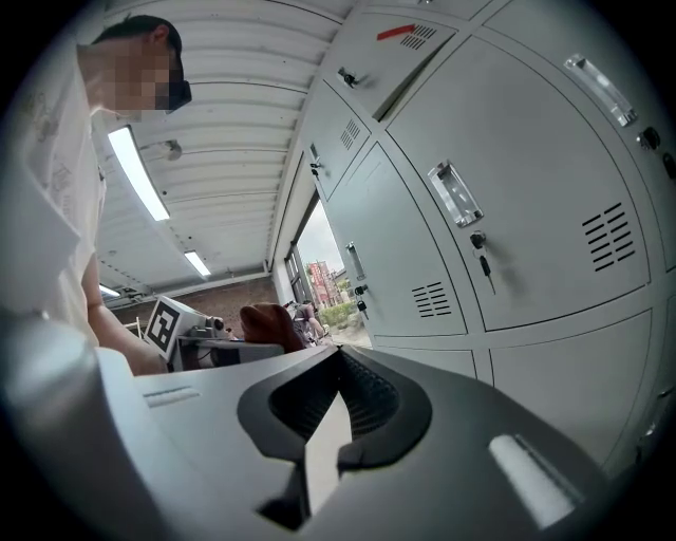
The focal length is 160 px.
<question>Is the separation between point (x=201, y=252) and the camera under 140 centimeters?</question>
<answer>No.</answer>
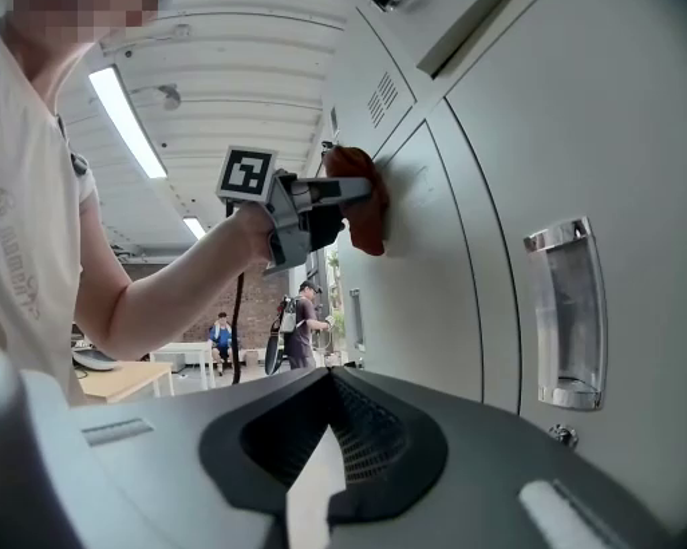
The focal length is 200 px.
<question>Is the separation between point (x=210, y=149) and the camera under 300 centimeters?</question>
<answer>Yes.</answer>
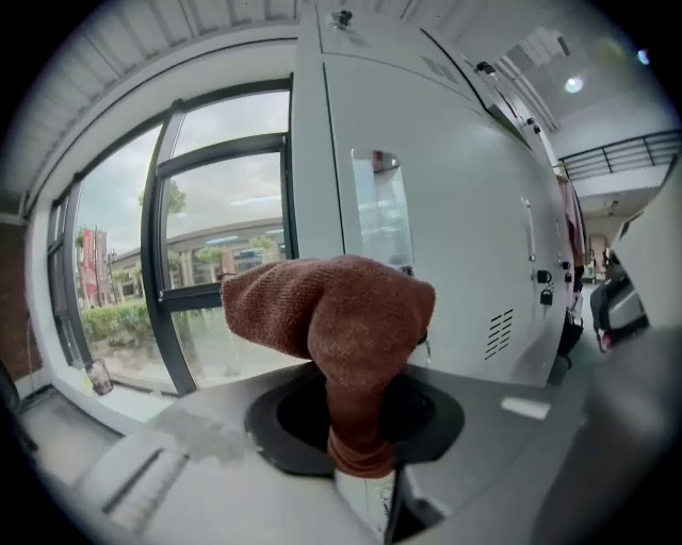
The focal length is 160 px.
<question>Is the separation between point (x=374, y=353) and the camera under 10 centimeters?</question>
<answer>Yes.</answer>
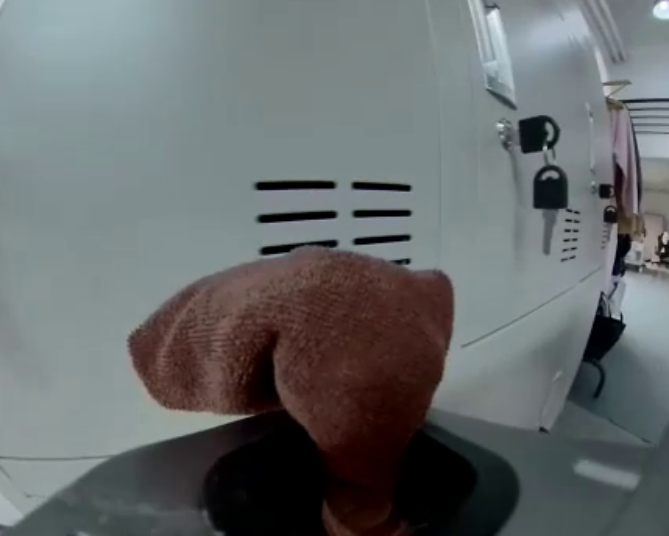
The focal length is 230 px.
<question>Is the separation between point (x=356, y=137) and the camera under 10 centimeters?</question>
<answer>Yes.</answer>
